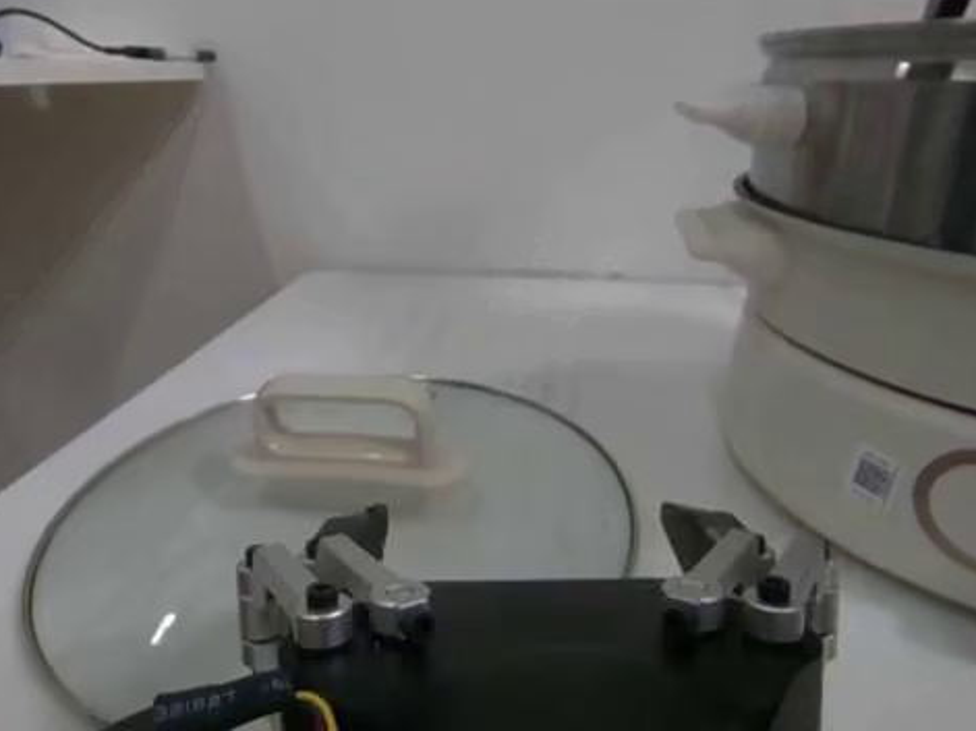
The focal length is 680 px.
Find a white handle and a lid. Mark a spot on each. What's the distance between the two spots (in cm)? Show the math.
White handle: pixel (730, 239), depth ~ 32.2 cm
Lid: pixel (500, 489), depth ~ 36.0 cm
Difference across the image ~ 16.6 cm
Depth difference = 36.0 - 32.2 = 3.8 cm
Total distance = sqrt(difference across the image**2 + depth difference**2) = sqrt(16.6**2 + 3.8**2) = 17.0 cm
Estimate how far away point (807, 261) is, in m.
0.29
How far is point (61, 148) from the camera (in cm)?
73.0
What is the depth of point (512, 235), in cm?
71.4
